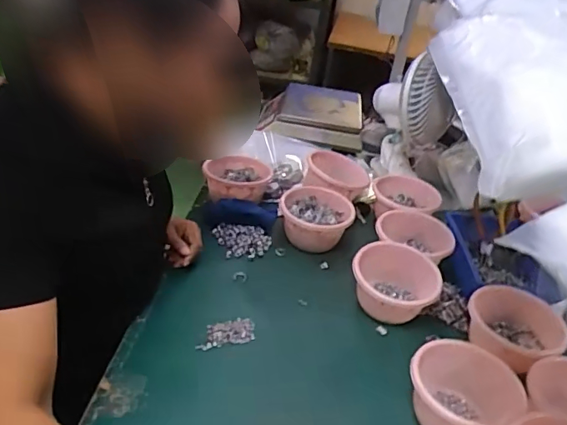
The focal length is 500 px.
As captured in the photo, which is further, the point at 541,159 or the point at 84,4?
the point at 84,4

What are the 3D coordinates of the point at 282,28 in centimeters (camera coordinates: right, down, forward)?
(-0.6, -83.3, 227.3)

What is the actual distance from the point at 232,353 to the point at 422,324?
0.342 m

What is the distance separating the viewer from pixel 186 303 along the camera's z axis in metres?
0.857

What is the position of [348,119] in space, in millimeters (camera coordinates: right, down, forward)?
(175, -251, 1356)

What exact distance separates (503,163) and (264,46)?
2.090 meters

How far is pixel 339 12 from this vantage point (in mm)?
2403

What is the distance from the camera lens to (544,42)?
50.4 cm

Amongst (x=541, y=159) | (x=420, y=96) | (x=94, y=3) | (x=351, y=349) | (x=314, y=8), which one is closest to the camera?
(x=541, y=159)

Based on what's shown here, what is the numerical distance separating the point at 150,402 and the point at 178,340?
0.376ft

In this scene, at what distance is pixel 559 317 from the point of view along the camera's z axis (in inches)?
33.61

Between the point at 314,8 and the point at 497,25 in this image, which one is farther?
the point at 314,8

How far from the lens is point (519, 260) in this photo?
1.033 m

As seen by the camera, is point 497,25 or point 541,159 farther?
point 497,25

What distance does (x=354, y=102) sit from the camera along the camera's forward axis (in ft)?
4.673

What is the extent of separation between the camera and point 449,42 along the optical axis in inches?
24.76

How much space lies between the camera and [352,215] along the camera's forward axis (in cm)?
101.9

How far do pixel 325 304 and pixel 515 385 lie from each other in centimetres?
32.1

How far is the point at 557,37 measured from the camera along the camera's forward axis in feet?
1.637

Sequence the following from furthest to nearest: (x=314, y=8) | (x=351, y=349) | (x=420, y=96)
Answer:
(x=314, y=8) > (x=420, y=96) > (x=351, y=349)

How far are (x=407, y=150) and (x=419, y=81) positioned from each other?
0.213 metres

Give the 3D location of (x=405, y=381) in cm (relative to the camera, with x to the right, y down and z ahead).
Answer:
(18.7, 25.8, 76.8)

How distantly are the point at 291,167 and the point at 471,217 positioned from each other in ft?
1.351
